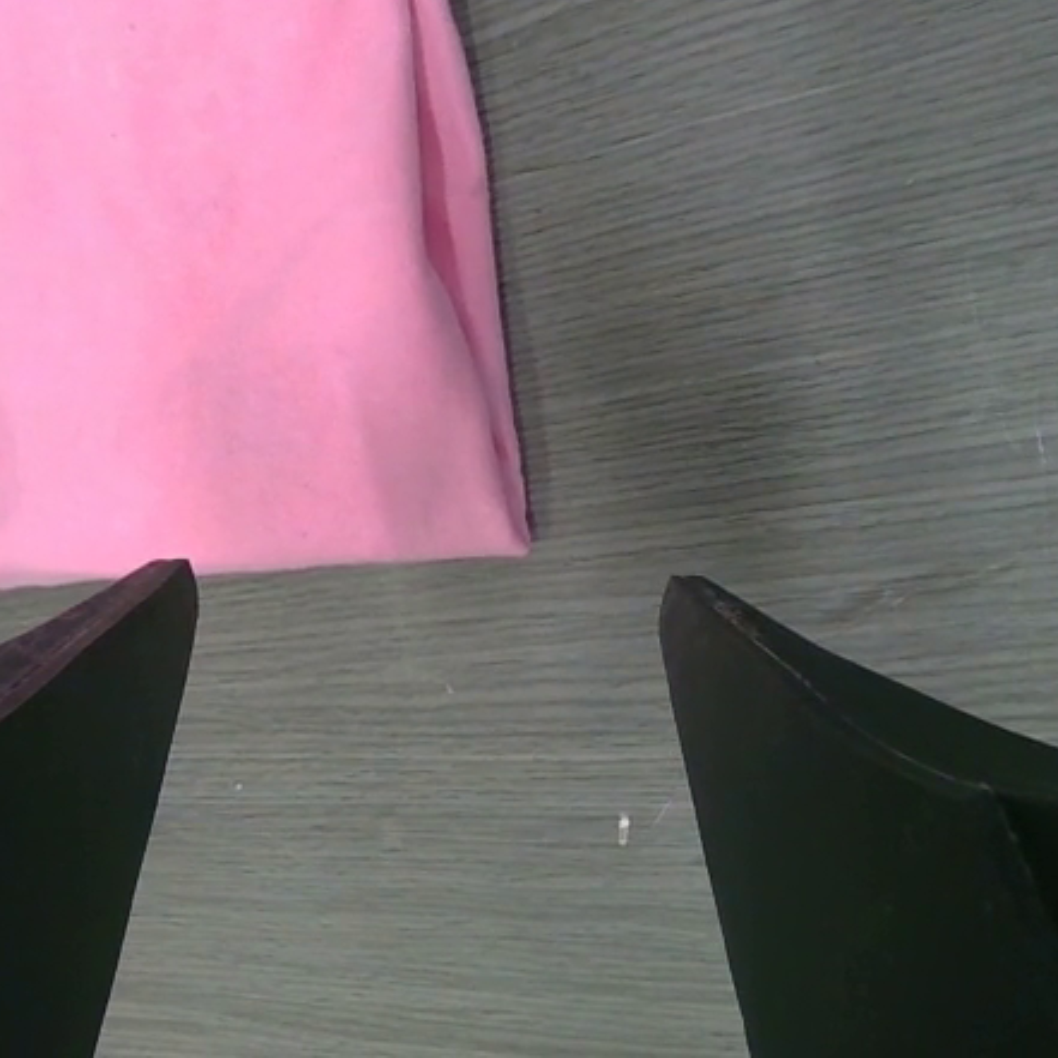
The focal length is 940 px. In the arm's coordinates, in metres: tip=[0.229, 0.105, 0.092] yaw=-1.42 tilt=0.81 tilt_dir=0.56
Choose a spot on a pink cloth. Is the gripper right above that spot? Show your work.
Pink cloth: at (135, 169)
Going straight down, the gripper lands at: (559, 511)
Error right in the picture ≈ -0.098 m
Error up in the picture ≈ 0.080 m
Picture right, in the arm's axes = (cos(yaw), sin(yaw)) = (cos(-1.42), sin(-1.42)) = (0.150, -0.989)
Picture up, in the arm's axes = (-sin(yaw), cos(yaw)) = (0.989, 0.150)
Move = error right * picture right + error up * picture up = -0.098 * (0.150, -0.989) + 0.080 * (0.989, 0.150) = (0.064, 0.109) m
Target = tip + move = (0.229, 0.105) + (0.064, 0.109) = (0.293, 0.214) m
Length of the move = sqrt(0.064^2 + 0.109^2) = 0.126 m
Lined up (within 0.02 m)? 0.126 >= 0.02, so no
